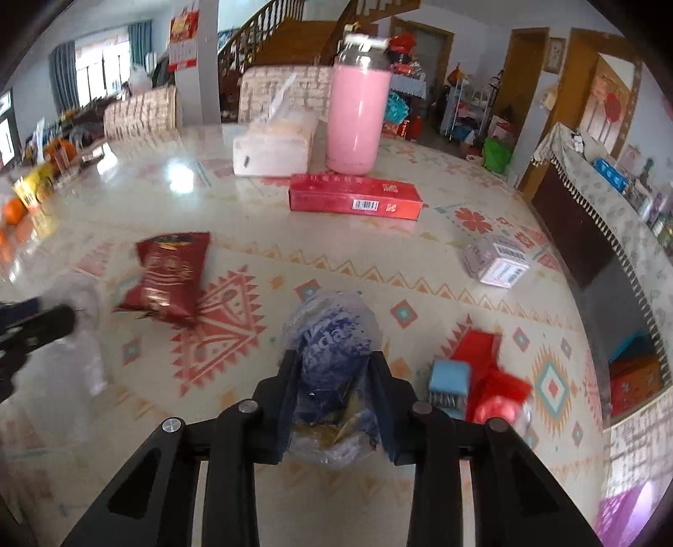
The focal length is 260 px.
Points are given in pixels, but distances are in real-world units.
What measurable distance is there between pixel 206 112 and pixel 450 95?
318.2cm

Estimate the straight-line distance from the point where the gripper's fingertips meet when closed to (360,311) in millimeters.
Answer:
29

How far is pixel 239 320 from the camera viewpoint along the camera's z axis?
0.564 ft

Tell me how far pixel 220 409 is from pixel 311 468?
6.4cm

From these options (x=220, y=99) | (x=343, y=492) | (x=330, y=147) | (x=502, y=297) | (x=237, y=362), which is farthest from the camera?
(x=220, y=99)

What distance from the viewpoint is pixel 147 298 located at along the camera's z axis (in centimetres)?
14.3

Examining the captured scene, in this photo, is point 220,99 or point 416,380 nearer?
point 416,380

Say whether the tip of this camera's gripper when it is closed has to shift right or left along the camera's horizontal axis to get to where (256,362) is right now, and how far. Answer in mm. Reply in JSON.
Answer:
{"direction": "left", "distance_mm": 49}

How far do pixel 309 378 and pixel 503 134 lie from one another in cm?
358.4

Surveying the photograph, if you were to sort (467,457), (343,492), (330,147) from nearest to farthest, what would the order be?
(467,457), (343,492), (330,147)

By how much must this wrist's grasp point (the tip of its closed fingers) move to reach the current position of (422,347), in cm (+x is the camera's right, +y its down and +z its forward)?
(6.3, 0.4, 4.2)

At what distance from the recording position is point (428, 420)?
2.69 inches

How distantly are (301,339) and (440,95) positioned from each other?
15.151 ft

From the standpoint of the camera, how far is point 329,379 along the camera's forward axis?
0.358 feet

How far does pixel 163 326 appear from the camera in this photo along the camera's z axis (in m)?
0.161

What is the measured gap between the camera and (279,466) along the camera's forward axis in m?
0.117

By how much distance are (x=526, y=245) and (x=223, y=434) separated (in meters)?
0.372

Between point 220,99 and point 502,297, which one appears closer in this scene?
point 502,297

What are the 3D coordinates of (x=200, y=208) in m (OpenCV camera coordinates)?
(-0.146, -0.092, 0.250)

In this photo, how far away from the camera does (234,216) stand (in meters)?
0.243

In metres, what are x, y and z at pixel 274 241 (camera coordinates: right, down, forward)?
(-0.051, -0.044, 0.224)

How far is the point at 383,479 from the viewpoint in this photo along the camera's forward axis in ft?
0.378

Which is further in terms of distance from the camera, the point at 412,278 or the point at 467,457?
the point at 412,278

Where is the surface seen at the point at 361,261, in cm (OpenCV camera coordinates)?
(2.5, -2.4, 21.7)

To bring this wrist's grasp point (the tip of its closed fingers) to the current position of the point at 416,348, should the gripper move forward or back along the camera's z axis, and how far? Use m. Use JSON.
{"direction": "forward", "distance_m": 0.041}

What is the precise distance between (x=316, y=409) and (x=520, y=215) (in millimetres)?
412

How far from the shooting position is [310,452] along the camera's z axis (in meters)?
0.101
